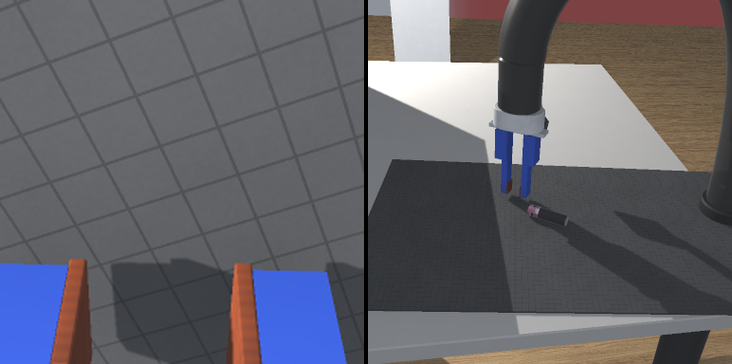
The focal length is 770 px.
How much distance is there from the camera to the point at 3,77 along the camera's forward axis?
0.327ft

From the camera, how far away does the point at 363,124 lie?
104 millimetres

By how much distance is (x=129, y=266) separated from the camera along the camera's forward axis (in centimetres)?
11.9

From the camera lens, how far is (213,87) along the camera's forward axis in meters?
0.101

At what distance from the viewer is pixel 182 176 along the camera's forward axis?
0.358 ft

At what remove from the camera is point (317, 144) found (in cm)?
10.6

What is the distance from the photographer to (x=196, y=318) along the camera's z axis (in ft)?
0.413
